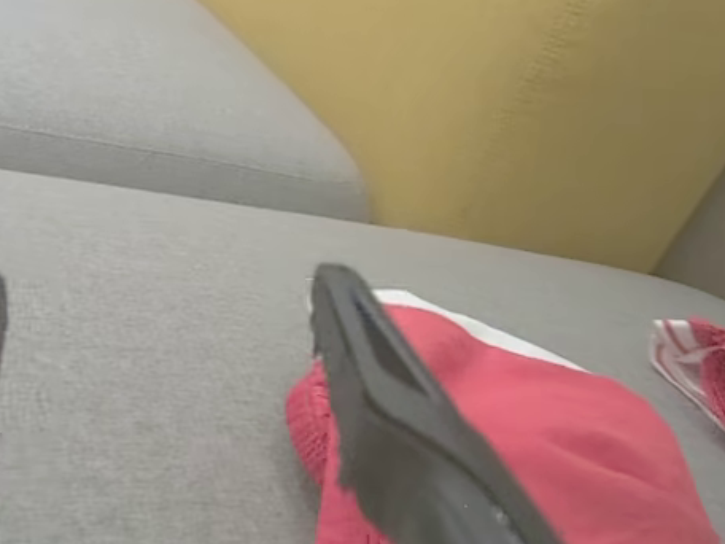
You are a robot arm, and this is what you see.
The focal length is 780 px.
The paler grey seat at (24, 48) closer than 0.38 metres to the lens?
no

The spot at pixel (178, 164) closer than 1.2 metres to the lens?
yes

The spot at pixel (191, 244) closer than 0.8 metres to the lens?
yes

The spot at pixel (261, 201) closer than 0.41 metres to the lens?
no

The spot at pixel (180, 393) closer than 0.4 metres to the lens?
yes

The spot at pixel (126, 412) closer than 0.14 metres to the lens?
no

